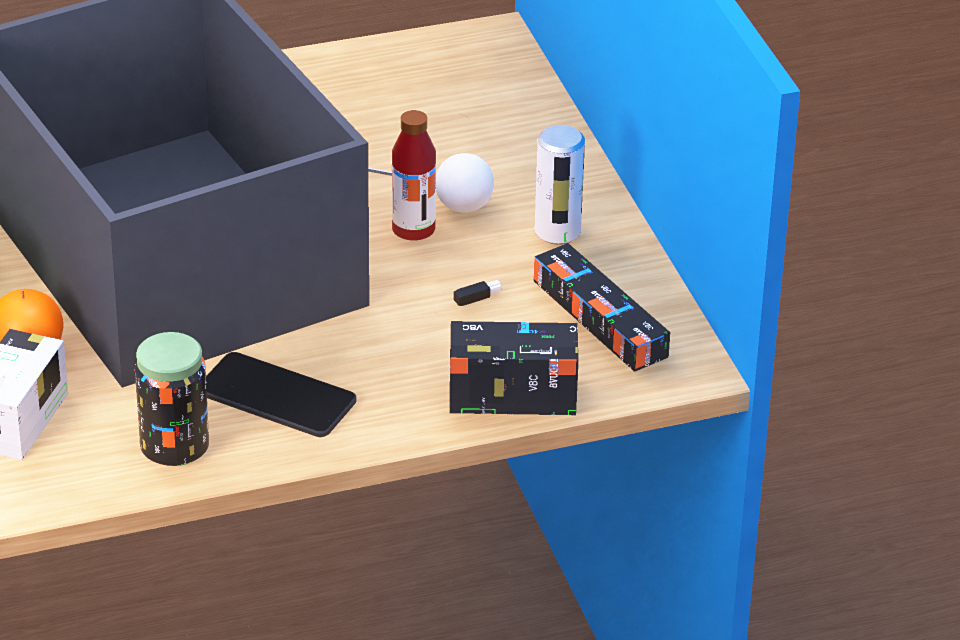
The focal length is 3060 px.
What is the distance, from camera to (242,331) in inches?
130.82

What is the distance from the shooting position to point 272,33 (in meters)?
5.199

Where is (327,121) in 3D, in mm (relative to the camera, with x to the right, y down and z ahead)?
(-165, -215, 3318)

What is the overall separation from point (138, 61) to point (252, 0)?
68.95 inches

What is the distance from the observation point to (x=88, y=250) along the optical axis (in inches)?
127.47

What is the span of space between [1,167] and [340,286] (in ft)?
1.352

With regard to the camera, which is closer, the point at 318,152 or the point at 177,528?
the point at 318,152

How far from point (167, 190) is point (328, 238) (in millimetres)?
325

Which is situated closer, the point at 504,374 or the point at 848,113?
the point at 504,374

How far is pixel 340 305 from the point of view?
132.91 inches

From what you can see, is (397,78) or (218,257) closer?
(218,257)

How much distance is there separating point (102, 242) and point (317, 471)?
0.327m

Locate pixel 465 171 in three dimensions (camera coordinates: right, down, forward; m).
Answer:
(-0.017, -0.169, 3.495)

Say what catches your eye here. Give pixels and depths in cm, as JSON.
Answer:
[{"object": "bottle", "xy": [413, 179], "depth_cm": 344.3}, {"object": "can", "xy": [559, 184], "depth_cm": 343.7}]

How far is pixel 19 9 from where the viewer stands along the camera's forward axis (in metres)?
5.245

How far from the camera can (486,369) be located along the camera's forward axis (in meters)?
3.216

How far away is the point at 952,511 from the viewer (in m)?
4.266

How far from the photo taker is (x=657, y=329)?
3.314 m
